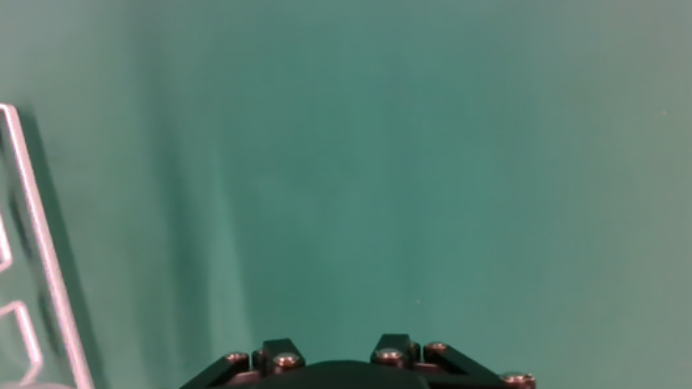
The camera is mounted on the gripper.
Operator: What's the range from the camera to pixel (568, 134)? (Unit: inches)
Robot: The camera is 17.9 in from pixel (568, 134).
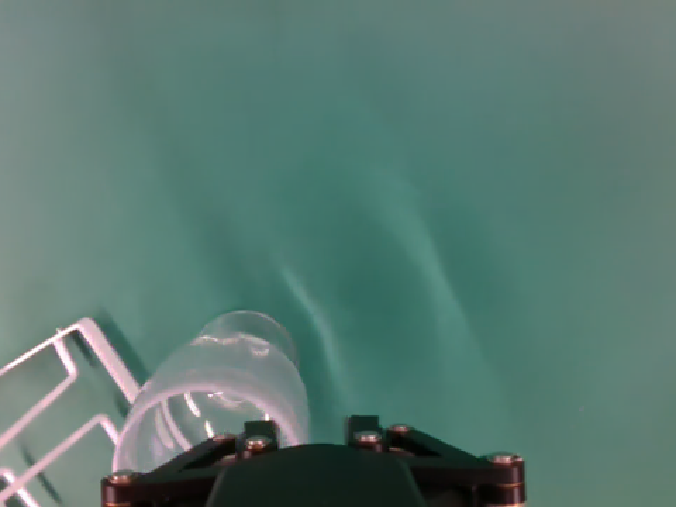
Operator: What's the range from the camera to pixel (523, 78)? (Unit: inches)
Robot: The camera is 14.1 in from pixel (523, 78).
